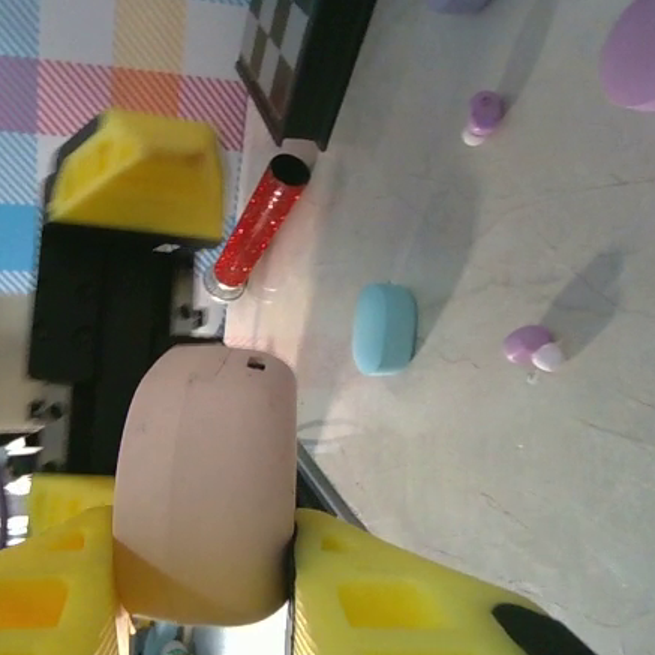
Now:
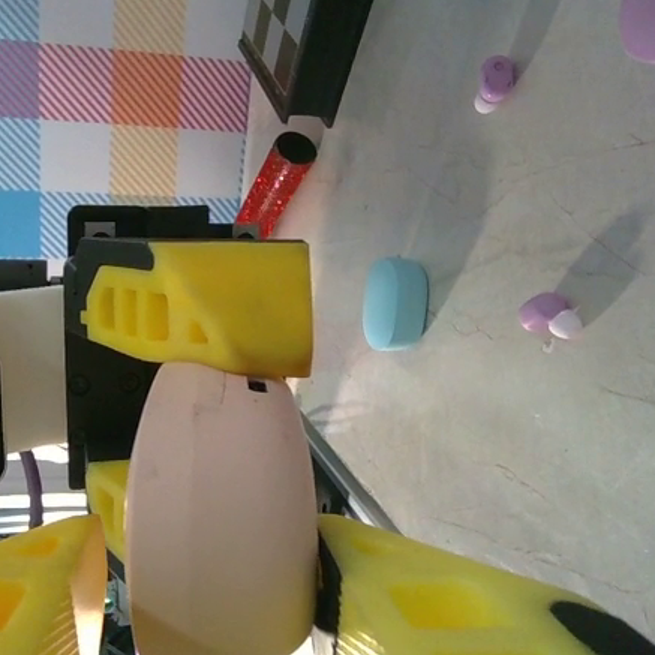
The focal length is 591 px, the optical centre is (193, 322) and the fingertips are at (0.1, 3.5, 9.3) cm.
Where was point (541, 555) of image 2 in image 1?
[523, 585]
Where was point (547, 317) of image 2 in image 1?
[531, 349]
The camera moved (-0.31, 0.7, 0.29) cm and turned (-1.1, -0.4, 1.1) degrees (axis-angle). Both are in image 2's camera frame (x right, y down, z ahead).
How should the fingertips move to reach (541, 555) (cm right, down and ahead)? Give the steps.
In image 1: (523, 585)
Lens distortion: too large to triangulate
Depth by eye ≈ 27.6 cm
Right of the camera ≈ 16.5 cm
Down from the camera ≈ 11.0 cm
Offset = (right, down, depth) − fingertips = (16.5, 11.0, 27.6) − (0.1, 3.5, 9.3) = (16.4, 7.5, 18.3) cm
Would closing now pinch that exact spot? no
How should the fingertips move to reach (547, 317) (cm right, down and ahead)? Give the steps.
In image 1: (531, 349)
Lens distortion: small, but the shift is too small to rely on once the turn is undone
Depth by eye ≈ 25.8 cm
Right of the camera ≈ 15.6 cm
Down from the camera ≈ -0.3 cm
Offset = (right, down, depth) − fingertips = (15.6, -0.3, 25.8) − (0.1, 3.5, 9.3) = (15.5, -3.8, 16.5) cm
Would closing now pinch that exact spot? no
